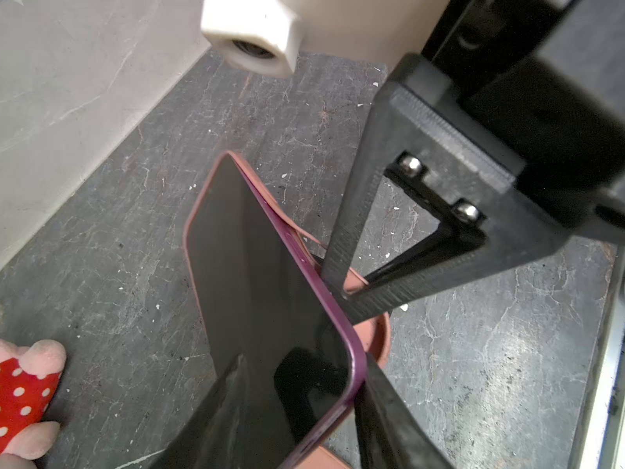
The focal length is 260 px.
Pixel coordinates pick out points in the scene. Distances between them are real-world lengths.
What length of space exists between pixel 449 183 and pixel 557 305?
27.6 centimetres

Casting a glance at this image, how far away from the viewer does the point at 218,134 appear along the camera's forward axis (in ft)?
1.430

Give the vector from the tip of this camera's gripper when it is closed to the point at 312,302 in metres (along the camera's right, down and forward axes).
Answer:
(0.005, -0.024, -0.002)

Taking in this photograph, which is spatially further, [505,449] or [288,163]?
[288,163]

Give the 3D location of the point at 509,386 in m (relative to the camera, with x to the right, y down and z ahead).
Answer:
(0.174, 0.125, 0.246)

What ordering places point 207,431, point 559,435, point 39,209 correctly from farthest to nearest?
point 39,209, point 559,435, point 207,431

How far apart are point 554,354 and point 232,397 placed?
300mm

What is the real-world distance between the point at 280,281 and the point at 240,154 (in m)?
0.346

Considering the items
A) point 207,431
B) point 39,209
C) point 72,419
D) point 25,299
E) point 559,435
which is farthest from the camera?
point 39,209

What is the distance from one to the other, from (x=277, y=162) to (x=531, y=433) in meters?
0.380

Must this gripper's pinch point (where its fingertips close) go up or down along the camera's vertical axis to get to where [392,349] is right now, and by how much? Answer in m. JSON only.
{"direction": "down", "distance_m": 0.060}

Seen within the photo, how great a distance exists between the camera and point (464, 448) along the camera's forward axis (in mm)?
235

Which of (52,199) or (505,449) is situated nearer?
(505,449)

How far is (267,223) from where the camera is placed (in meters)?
0.122

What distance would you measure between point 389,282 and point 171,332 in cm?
31.0

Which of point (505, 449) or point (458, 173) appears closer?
point (458, 173)

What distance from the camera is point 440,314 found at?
0.277m

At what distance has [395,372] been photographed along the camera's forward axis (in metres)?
0.263

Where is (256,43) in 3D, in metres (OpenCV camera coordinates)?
(-0.021, -0.067, 0.095)

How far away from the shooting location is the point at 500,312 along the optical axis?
0.269 m

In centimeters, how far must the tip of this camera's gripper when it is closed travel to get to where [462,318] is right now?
23.5

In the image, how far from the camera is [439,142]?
76mm

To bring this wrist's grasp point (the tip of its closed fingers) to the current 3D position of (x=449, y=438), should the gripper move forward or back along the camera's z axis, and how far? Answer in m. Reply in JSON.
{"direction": "forward", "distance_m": 0.142}

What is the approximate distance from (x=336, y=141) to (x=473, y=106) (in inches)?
12.86

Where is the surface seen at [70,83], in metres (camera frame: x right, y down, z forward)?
(-0.402, -0.236, 0.407)

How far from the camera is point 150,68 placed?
499mm

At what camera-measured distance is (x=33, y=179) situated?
416 millimetres
